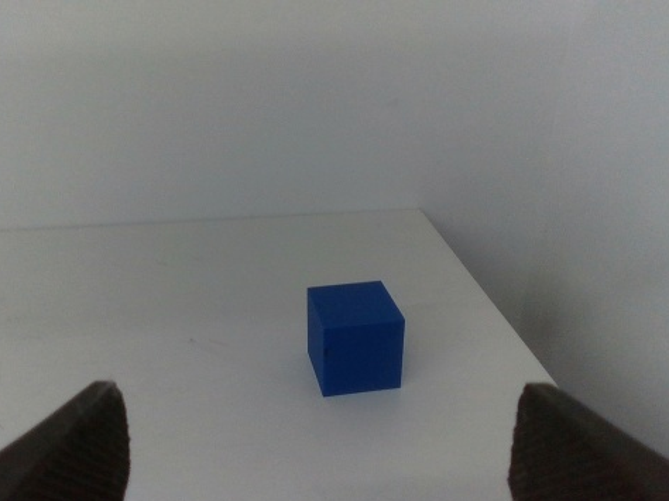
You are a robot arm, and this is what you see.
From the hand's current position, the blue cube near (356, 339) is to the right.
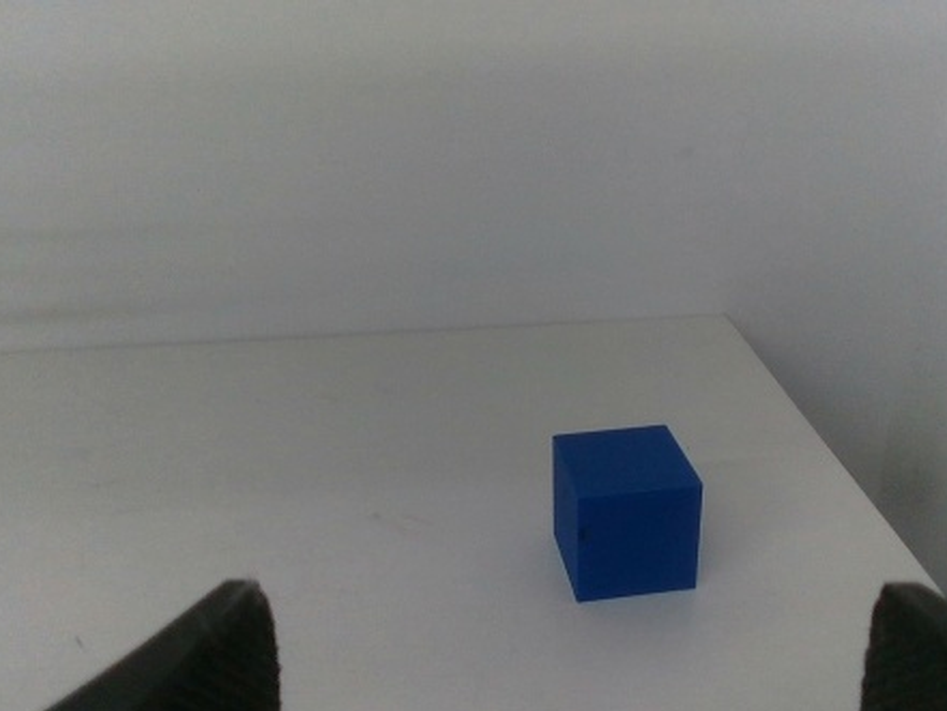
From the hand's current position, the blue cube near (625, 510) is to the right.
